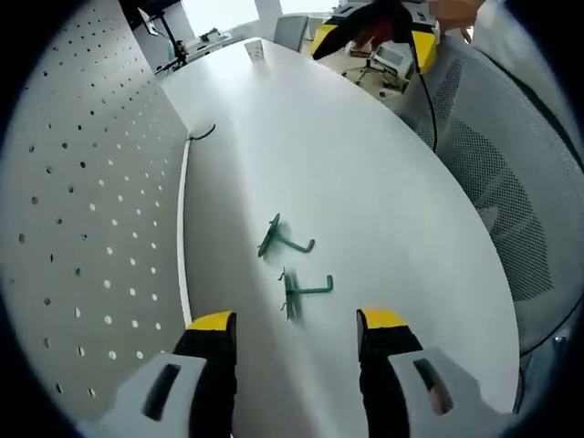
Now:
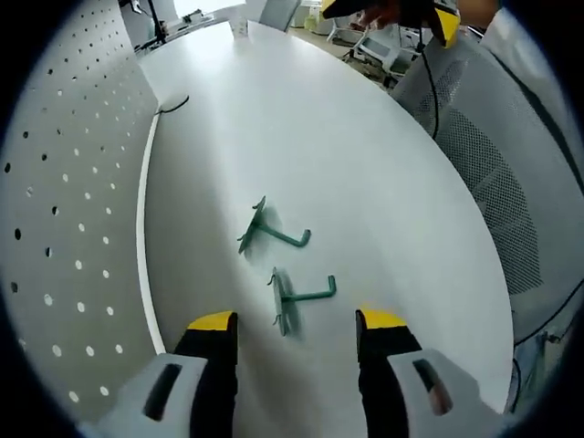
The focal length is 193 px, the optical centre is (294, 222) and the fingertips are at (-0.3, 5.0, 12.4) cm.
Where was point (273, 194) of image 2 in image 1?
[286, 209]
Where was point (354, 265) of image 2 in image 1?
[355, 267]
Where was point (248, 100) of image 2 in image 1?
[267, 126]
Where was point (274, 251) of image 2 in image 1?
[285, 255]
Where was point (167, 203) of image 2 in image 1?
[201, 221]
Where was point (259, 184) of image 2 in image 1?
[276, 199]
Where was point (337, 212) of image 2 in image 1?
[338, 224]
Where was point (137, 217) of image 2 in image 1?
[177, 238]
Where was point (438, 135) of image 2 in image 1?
[439, 144]
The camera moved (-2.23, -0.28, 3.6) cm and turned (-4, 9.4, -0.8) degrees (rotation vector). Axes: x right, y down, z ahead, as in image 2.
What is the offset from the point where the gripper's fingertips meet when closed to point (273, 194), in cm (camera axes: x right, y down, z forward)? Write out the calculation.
In image 1: (286, 209)
Lens distortion: small
Without the rotation = (286, 209) rotated by (4, -9.4, 0.8) degrees = (254, 195)
Shift in x = 254 - 273 = -19 px
Pixels from centre = 254 - 294 = -40 px
Depth = (focal length * move right - pixels from centre * move ahead) / shift = (193 * (-2.23) - (-40) * 3.6) / (-19) = (-430.39 - (-144)) / (-19) = -286.39 / (-19) = 15.1 cm
Right of the camera = (x - centre x) * depth / focal length = (273 - 294) * 15.1 / 193 = -1.6 cm
Down from the camera = (y - centre y) * depth / focal length = (194 - 222) * 15.1 / 193 = -2.2 cm
Offset = (right, down, depth) - fingertips = (-1.6, -2.2, 15.1) - (-0.3, 5.0, 12.4) = (-1.3, -7.2, 2.7) cm
Between the fingers? no
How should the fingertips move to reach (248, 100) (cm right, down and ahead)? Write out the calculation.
In image 1: (267, 126)
Lens distortion: too large to triangulate
Estimated depth: about 21.3 cm
Right of the camera: about -6.1 cm
Down from the camera: about -16.1 cm
Offset = (right, down, depth) - fingertips = (-6.1, -16.1, 21.3) - (-0.3, 5.0, 12.4) = (-5.8, -21.1, 8.9) cm
Between the fingers? no
